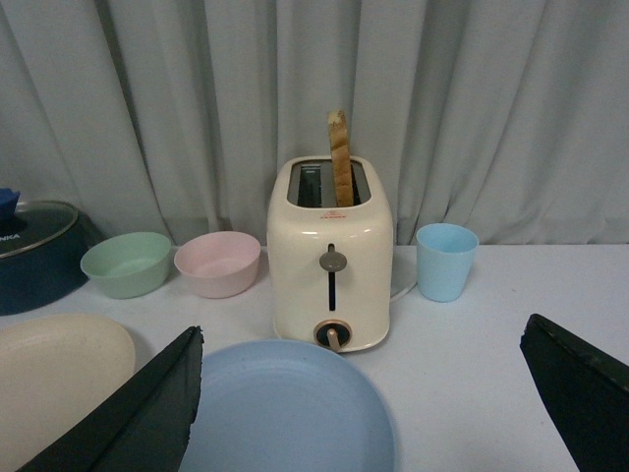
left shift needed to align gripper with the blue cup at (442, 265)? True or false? False
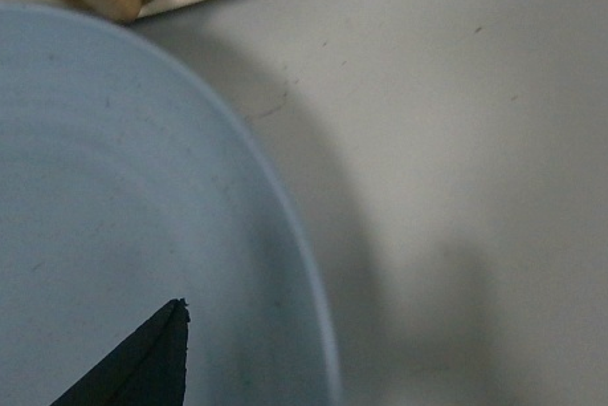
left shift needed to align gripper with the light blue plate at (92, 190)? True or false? True
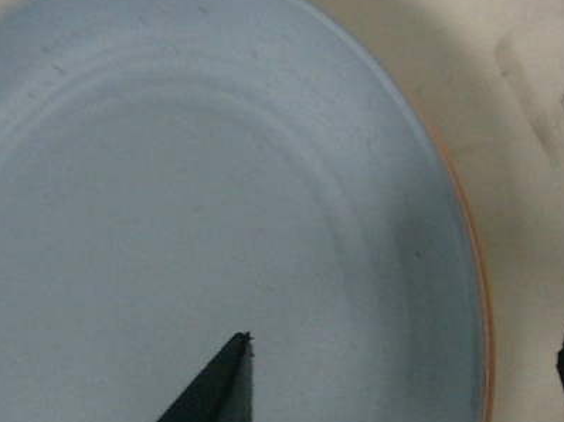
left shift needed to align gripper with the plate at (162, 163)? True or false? True
